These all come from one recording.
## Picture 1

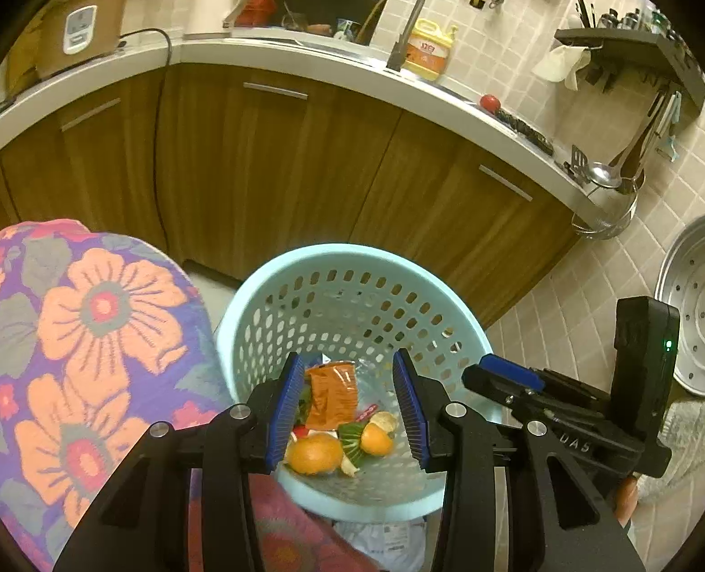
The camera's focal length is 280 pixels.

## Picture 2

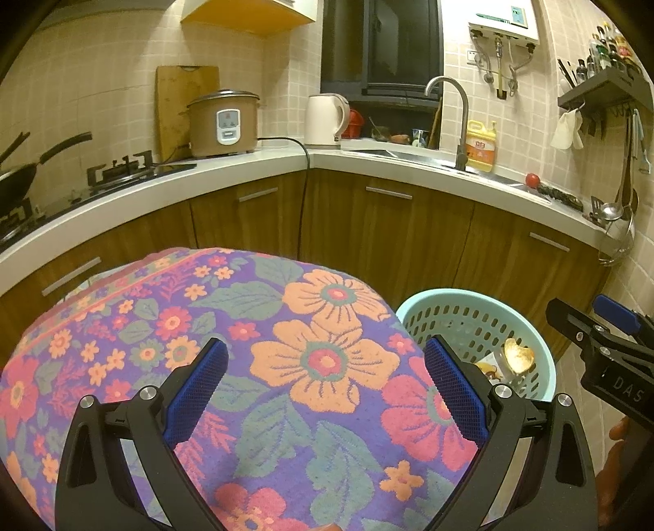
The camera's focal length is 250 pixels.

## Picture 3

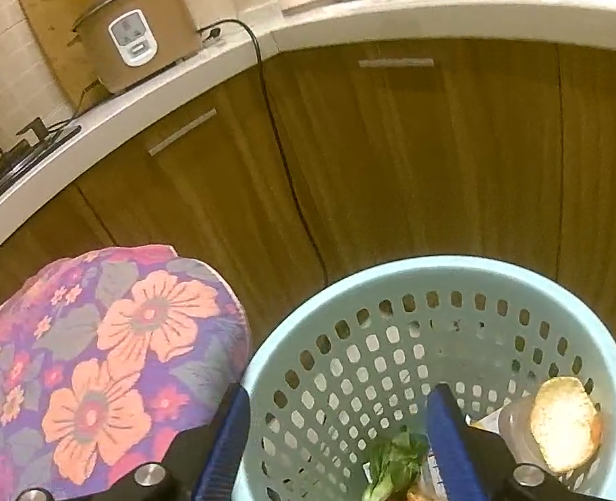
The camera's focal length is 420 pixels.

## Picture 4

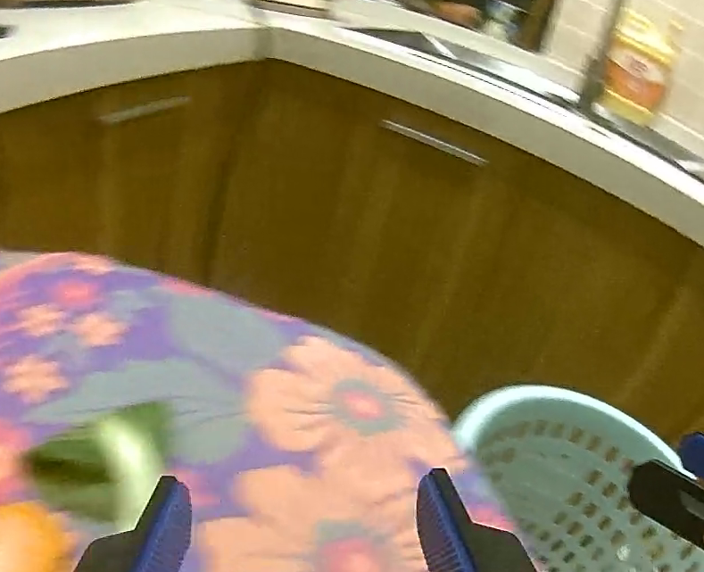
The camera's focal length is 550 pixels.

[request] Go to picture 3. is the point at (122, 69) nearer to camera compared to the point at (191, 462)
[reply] No
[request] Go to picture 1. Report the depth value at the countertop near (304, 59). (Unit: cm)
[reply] Approx. 37.1 centimetres
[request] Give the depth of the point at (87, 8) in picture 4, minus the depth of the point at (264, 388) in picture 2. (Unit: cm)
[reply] 45.2 centimetres
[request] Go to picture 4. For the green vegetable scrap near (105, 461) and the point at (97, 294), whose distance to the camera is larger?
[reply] The point at (97, 294)
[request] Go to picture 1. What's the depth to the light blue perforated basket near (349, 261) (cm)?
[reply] Approx. 30.5 centimetres
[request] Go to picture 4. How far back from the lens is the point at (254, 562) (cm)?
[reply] Approx. 20.1 centimetres
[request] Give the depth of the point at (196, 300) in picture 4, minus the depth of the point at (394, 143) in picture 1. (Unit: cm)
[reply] -15.7 centimetres
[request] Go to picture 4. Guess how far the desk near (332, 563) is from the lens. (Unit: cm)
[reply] Approx. 21.0 centimetres
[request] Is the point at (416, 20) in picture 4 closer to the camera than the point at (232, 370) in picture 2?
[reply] No
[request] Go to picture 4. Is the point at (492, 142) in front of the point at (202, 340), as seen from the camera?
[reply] No
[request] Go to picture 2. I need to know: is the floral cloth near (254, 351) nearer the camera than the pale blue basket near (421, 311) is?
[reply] Yes
